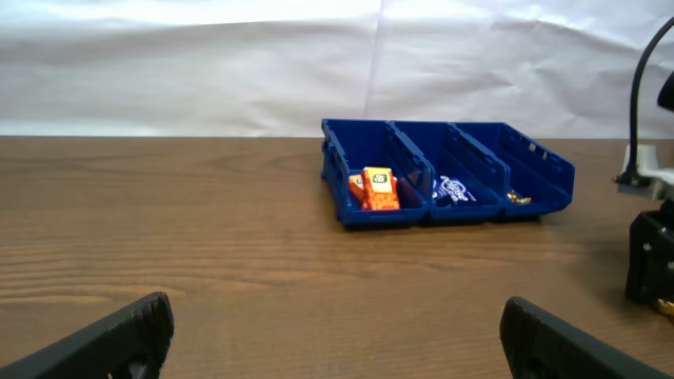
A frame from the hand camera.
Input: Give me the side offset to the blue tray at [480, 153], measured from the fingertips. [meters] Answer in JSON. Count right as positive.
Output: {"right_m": 0.172}
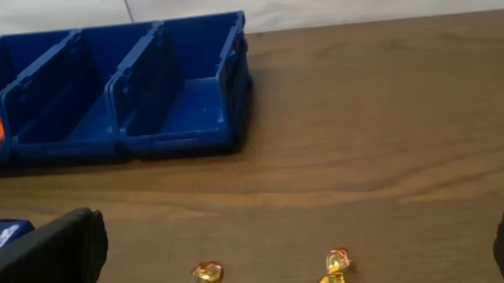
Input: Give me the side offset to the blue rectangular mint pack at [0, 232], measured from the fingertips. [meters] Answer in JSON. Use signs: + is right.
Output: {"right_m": -0.225}
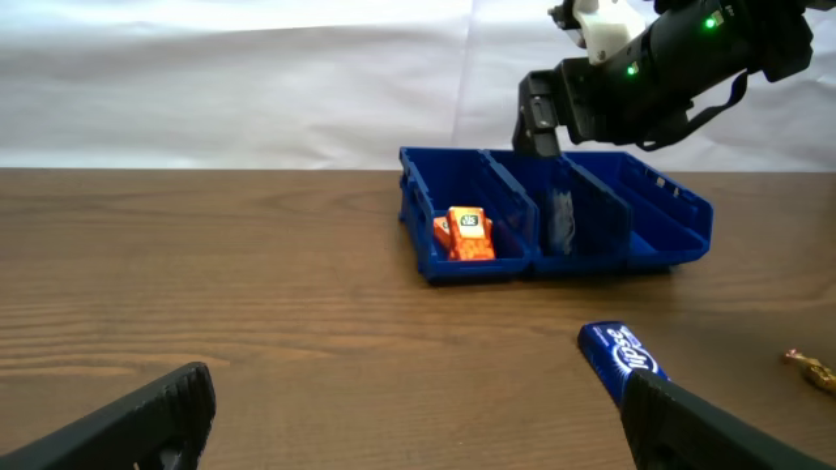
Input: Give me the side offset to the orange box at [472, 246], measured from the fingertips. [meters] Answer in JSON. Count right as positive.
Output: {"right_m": 0.041}
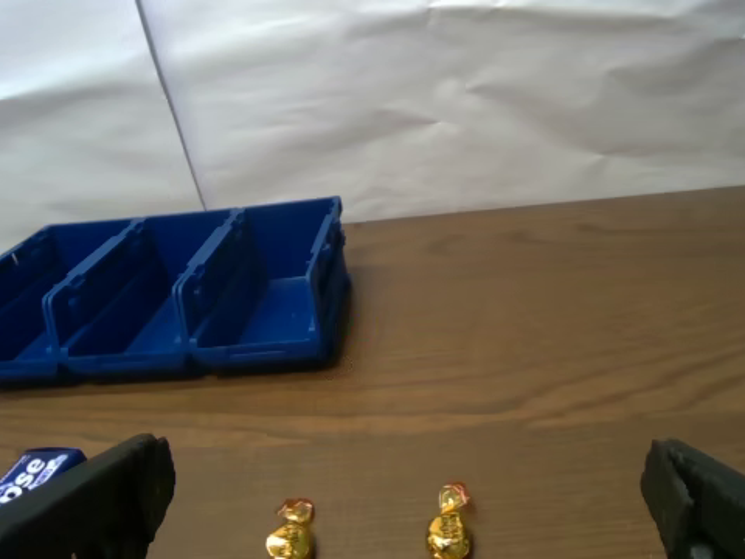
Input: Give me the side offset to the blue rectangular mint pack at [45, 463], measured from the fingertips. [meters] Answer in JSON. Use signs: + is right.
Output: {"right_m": -0.225}
